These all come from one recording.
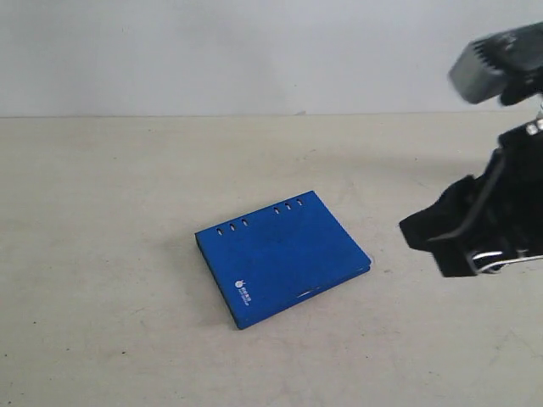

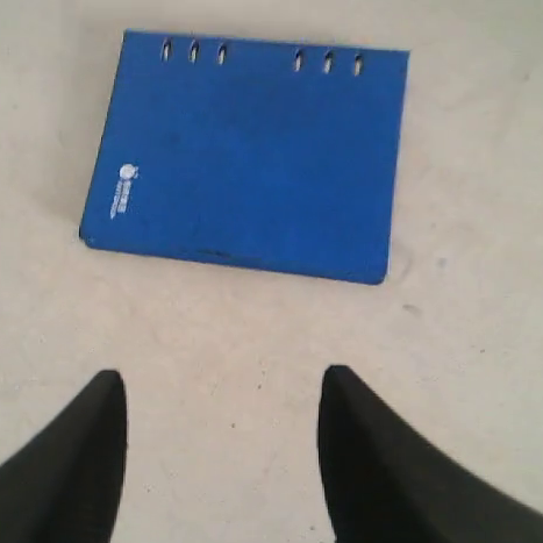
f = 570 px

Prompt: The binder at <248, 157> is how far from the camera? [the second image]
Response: 14 inches

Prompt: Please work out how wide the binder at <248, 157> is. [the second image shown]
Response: 7 inches

